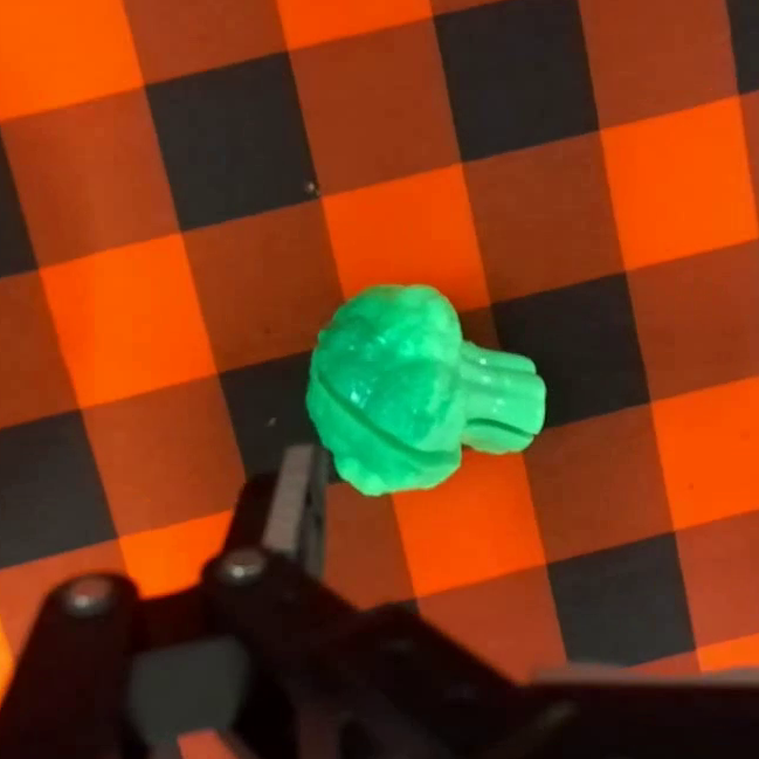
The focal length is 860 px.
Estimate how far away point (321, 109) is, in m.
0.236
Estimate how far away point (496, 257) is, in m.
0.245
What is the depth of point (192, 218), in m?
0.239
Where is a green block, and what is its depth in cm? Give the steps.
Pixel: (394, 391)
Edge pixels: (379, 287), (456, 470)
Span in pixels = sqrt((456 - 379)^2 + (470 - 287)^2) = 199 px
Actual span ≈ 5.0 cm
Depth = focal length * actual span / span in pixels = 860 * 5.0 / 199 = 21.6 cm
